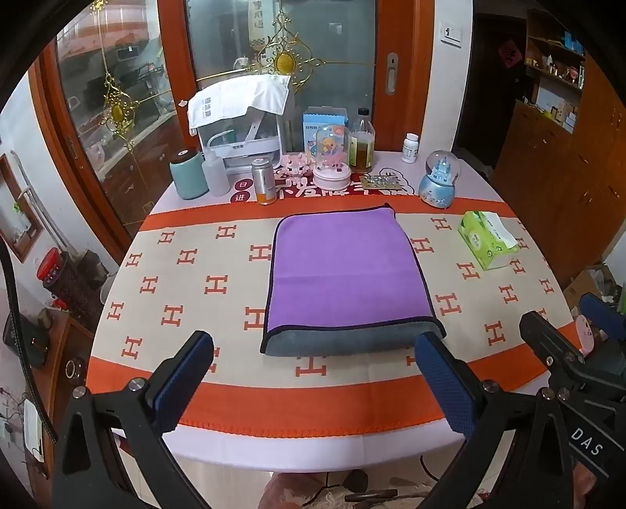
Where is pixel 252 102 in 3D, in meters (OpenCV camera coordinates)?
(-0.151, -0.415, 0.500)

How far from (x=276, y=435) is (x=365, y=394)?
0.142 m

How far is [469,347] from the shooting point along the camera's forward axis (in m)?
0.338

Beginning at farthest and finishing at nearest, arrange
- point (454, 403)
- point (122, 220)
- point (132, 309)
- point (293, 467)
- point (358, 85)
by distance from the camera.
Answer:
point (122, 220) → point (358, 85) → point (132, 309) → point (293, 467) → point (454, 403)

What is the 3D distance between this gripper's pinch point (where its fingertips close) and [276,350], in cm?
23.6

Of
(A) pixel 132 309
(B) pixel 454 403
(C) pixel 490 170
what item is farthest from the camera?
(C) pixel 490 170

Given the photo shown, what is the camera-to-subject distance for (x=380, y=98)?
659 mm

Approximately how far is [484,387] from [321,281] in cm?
37.4

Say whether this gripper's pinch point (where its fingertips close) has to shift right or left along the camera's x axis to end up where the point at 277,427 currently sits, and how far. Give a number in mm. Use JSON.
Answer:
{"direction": "left", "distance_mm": 48}

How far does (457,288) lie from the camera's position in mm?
416

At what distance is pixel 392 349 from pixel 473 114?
3495 millimetres

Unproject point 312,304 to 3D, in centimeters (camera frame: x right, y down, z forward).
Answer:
(0.2, 6.6, 40.5)

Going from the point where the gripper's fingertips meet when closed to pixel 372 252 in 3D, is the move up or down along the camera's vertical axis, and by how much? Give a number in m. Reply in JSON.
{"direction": "up", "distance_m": 0.061}

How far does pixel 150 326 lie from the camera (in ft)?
1.253

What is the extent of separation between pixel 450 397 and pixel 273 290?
0.373 m

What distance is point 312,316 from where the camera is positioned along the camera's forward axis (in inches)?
15.37

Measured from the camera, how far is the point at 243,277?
0.452 metres

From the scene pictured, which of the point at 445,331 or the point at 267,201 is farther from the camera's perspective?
the point at 267,201

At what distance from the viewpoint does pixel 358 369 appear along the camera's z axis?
0.336m

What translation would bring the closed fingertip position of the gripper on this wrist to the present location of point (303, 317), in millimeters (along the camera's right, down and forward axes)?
(-14, 51, 260)

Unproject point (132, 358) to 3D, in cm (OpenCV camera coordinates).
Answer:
(-33.9, 17.5, 33.7)

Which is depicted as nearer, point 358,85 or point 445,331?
point 445,331

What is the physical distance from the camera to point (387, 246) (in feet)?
1.582

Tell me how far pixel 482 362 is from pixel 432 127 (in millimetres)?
809

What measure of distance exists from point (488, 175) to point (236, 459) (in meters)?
3.170

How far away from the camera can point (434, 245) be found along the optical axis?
0.489 meters

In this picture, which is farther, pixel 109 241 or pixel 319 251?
pixel 109 241
